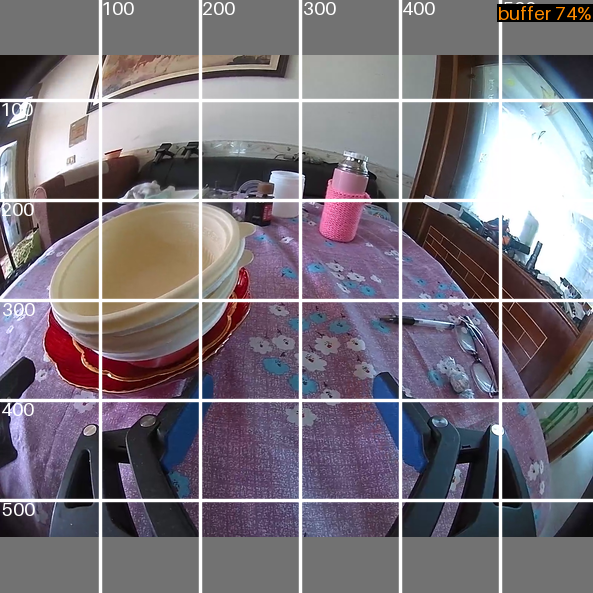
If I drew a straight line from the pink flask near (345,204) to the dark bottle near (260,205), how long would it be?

17.0 cm.

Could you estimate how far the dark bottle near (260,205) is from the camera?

42.3 cm.

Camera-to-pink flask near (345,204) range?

39.5 cm.

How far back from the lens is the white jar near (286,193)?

47.8 cm.

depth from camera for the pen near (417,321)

26.9 cm.

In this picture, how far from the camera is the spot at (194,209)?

17.2 cm.

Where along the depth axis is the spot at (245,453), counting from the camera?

12.8 cm.

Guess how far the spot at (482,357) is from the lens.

23.1 cm.

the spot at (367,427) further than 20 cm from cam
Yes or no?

No.

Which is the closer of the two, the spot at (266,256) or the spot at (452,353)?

The spot at (452,353).

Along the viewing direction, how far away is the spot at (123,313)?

8.3 cm.

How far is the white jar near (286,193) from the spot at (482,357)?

50.3 cm.

